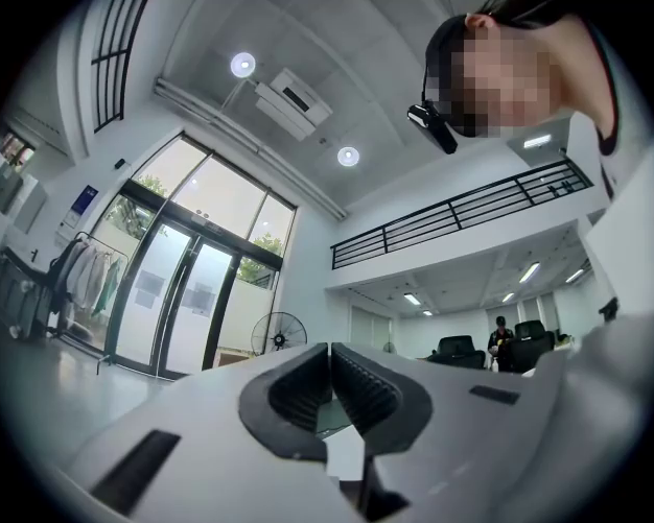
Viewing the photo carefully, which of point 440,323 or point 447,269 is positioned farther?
point 440,323

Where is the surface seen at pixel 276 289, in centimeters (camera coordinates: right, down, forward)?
(-112.5, 62.8, 337.3)

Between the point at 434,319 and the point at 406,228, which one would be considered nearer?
the point at 406,228

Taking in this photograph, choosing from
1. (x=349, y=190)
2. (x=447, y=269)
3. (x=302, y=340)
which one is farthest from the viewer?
(x=349, y=190)

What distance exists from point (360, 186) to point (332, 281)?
10.498 ft

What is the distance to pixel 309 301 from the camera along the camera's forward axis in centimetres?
361.7

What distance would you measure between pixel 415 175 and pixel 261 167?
403.8 centimetres

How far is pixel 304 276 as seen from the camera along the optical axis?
12.173 feet

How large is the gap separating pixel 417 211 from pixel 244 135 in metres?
4.374

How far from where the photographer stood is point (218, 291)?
2.543 m

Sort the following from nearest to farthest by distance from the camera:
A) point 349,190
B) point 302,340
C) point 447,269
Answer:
1. point 302,340
2. point 447,269
3. point 349,190

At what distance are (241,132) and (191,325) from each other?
13.694 ft

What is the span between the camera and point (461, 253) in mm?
2185

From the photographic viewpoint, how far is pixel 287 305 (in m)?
3.180

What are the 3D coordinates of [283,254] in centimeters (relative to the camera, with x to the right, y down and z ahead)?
(-107.2, -18.2, 381.1)

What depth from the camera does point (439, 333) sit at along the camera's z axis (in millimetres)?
5543

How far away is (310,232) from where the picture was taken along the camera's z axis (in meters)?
4.290

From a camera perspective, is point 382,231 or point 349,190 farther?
point 349,190

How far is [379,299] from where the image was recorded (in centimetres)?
528.4

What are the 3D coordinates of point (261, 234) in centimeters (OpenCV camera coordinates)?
(-155.8, -65.3, 357.5)

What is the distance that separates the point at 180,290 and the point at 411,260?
13.648ft

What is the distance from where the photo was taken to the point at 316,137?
3.867m

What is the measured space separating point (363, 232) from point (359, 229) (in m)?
0.195
